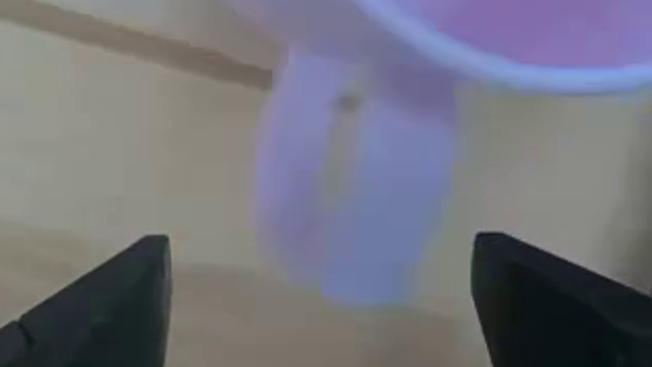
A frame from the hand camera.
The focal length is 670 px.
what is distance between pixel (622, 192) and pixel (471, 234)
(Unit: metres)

~0.04 meters

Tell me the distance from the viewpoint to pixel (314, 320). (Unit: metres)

~0.17 meters

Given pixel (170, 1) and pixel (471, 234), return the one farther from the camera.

pixel (471, 234)

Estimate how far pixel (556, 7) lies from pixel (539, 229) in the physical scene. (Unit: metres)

~0.08 meters

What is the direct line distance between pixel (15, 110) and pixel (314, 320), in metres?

~0.09 meters

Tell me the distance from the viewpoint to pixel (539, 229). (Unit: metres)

~0.19 meters

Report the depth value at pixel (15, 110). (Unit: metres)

~0.14 meters

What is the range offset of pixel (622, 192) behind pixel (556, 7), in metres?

~0.07 meters

